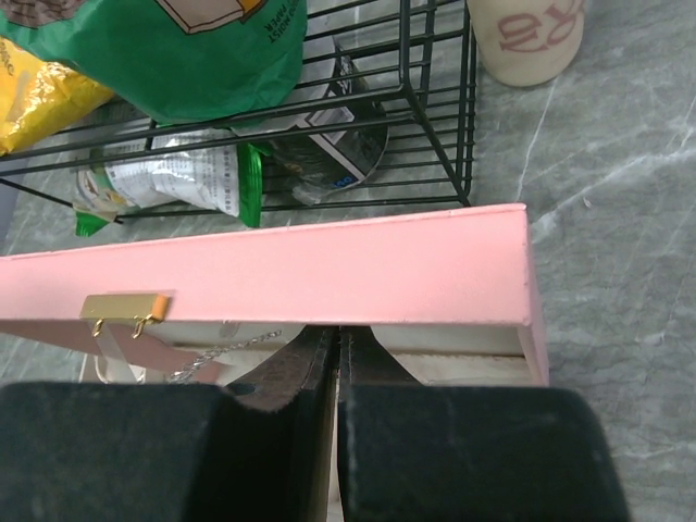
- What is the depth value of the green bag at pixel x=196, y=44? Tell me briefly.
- Somewhere near 8.1 inches.
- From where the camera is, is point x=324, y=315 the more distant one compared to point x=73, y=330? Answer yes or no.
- No.
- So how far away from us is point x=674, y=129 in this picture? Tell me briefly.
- About 11.7 inches from the camera.
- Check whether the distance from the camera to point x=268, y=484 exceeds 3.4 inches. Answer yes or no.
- No.
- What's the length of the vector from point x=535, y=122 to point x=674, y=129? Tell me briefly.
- My estimate is 3.7 inches.
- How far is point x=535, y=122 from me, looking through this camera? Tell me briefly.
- 13.3 inches.
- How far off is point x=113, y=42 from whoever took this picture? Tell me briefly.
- It's roughly 7.4 inches from the lens.
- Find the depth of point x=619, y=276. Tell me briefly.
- The camera is 11.5 inches from point x=619, y=276.
